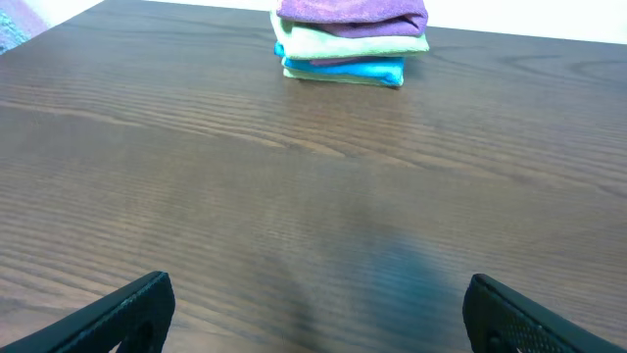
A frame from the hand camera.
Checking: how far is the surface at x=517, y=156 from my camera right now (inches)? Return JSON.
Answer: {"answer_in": 12.6}
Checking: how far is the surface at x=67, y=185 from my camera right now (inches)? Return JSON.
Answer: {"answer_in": 11.4}
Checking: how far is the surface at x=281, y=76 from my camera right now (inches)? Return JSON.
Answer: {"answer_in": 16.5}
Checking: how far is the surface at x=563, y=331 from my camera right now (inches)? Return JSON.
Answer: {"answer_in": 2.4}
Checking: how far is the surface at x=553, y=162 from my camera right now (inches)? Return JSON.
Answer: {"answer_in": 12.4}
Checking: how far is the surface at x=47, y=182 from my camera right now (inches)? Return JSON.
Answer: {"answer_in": 11.5}
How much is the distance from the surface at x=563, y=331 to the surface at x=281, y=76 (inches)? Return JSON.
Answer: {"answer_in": 15.9}
